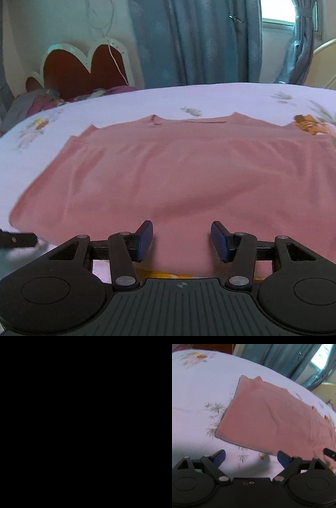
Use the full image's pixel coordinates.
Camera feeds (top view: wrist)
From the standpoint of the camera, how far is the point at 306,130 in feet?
0.955

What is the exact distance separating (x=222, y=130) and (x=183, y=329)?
12.13 inches

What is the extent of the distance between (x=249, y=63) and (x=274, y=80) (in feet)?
0.800

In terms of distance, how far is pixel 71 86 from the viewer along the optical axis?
1.487 metres

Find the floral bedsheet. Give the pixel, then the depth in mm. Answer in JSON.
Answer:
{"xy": [272, 98], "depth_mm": 382}

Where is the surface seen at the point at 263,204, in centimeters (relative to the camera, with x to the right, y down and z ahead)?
(10.4, 3.9, 19.1)

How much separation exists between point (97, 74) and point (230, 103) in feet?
4.522

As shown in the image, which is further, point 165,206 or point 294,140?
point 294,140

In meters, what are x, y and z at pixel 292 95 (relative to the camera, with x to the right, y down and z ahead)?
(0.303, -0.184, 0.380)

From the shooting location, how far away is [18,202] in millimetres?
265

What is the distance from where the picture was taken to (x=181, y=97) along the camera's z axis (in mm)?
457

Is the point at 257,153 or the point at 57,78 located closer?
the point at 257,153

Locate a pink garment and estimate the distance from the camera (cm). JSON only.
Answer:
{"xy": [182, 175], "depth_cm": 24.6}

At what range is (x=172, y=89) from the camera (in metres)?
0.515

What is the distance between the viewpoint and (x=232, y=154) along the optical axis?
0.858ft

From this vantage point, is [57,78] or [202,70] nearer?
[202,70]

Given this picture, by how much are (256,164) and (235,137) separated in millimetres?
70

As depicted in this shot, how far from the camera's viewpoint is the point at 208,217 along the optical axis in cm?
19.4

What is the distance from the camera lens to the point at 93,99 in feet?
1.975
